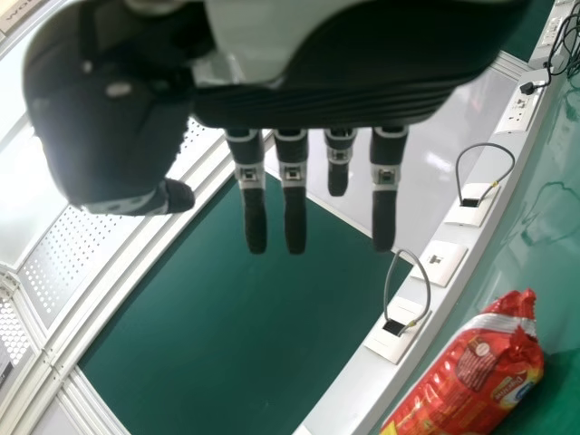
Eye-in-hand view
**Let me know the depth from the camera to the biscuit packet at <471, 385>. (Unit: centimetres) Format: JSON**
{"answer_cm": 16.3}

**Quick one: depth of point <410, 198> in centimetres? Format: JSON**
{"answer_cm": 70.8}

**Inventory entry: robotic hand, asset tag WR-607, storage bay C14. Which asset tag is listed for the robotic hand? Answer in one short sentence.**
The listed asset tag is WR-607.

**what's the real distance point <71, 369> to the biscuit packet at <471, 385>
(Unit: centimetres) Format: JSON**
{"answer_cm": 76.6}

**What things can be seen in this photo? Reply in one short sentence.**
A robotic hand, a red packet, wall sockets, cables, dark green panels and a white metal frame are in view.

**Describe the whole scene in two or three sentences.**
A black and grey robotic hand reaches in from the top of a tilted view. Behind it are dark green and pale panels, with a white strip of sockets and looped cables running along one side. A shiny red packet lies on a green surface in the lower right.

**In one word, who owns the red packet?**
Unknown; the photo can't show who owns it.

